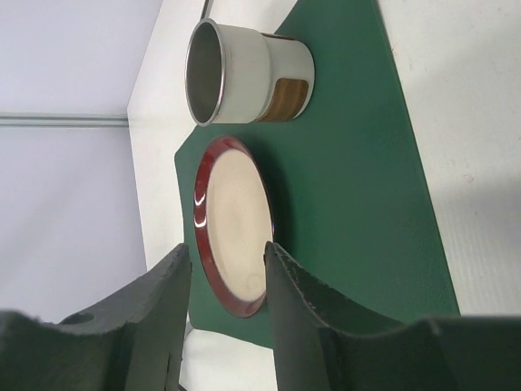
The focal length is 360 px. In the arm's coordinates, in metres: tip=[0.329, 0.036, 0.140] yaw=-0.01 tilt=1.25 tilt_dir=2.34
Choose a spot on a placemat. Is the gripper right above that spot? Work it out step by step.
Placemat: at (342, 171)
Where the gripper would land: (426, 224)
Offset right in the picture ≈ -0.069 m
Offset up in the picture ≈ 0.028 m
Picture right, in the arm's axes = (cos(yaw), sin(yaw)) = (cos(-0.01), sin(-0.01)) = (1.000, -0.010)
Picture up, in the arm's axes = (-sin(yaw), cos(yaw)) = (0.010, 1.000)
Move = offset right × picture right + offset up × picture up = -0.069 × (1.000, -0.010) + 0.028 × (0.010, 1.000) = (-0.069, 0.029) m
New position = tip + move = (0.329, 0.036) + (-0.069, 0.029) = (0.260, 0.065) m
Distance to move = √((-0.069)² + 0.029²) = 0.075 m
Lined up (within 0.02 m)? 0.075 ≥ 0.02, so no
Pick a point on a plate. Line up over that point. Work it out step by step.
Plate: at (233, 221)
Where the gripper would land: (426, 224)
Offset right in the picture ≈ -0.231 m
Offset up in the picture ≈ -0.034 m
Picture right, in the arm's axes = (cos(yaw), sin(yaw)) = (cos(-0.01), sin(-0.01)) = (1.000, -0.010)
Picture up, in the arm's axes = (-sin(yaw), cos(yaw)) = (0.010, 1.000)
Move = offset right × picture right + offset up × picture up = -0.231 × (1.000, -0.010) + (-0.034) × (0.010, 1.000) = (-0.231, -0.032) m
New position = tip + move = (0.329, 0.036) + (-0.231, -0.032) = (0.098, 0.004) m
Distance to move = √((-0.231)² + (-0.032)²) = 0.233 m
Lined up before the move (within 0.02 m)? 0.233 ≥ 0.02, so no
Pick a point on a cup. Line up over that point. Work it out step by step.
Cup: at (247, 75)
Where the gripper would land: (426, 224)
Offset right in the picture ≈ -0.094 m
Offset up in the picture ≈ 0.095 m
Picture right, in the arm's axes = (cos(yaw), sin(yaw)) = (cos(-0.01), sin(-0.01)) = (1.000, -0.010)
Picture up, in the arm's axes = (-sin(yaw), cos(yaw)) = (0.010, 1.000)
Move = offset right × picture right + offset up × picture up = -0.094 × (1.000, -0.010) + 0.095 × (0.010, 1.000) = (-0.093, 0.096) m
New position = tip + move = (0.329, 0.036) + (-0.093, 0.096) = (0.236, 0.132) m
Distance to move = √((-0.093)² + 0.096²) = 0.134 m
Lined up before the move (within 0.02 m)? 0.134 ≥ 0.02, so no
